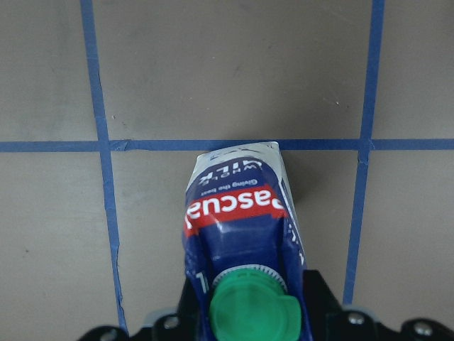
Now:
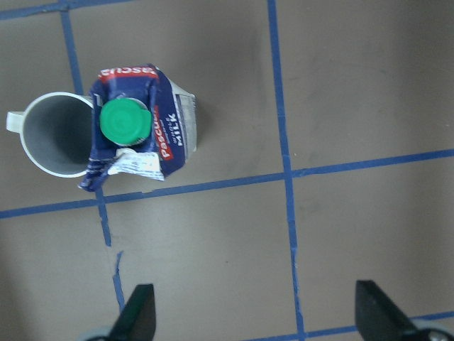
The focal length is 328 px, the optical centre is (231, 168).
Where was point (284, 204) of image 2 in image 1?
[100, 186]
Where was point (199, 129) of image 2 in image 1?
out of view
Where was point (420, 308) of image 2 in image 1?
out of view
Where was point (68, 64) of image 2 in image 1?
out of view
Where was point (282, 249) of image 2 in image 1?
[100, 245]
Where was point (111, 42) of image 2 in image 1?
out of view
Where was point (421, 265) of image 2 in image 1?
hidden
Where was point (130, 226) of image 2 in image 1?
out of view
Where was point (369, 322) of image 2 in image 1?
on the gripper
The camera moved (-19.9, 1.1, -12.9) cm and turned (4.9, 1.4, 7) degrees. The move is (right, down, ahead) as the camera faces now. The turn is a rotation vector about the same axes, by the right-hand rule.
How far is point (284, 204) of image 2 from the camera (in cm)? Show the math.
Match in image 1: (100, 186)
Lens distortion: small
Without the rotation = (100, 186) rotated by (-4.9, -1.4, -7) degrees = (94, 231)
Parallax in x = 94 − 284 = -190 px
Pixels from centre = 94 − 231 = -137 px
Depth = (focal length × move right − pixels from centre × move ahead) / parallax = (328 × (-19.9) − (-137) × (-12.9)) / (-190) = (-6527.2 − 1767.3) / (-190) = -8294.5 / (-190) = 43.7 cm
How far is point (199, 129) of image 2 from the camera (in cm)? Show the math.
Match in image 1: out of view, so can't triangulate
Depth ≈ 41.5 cm
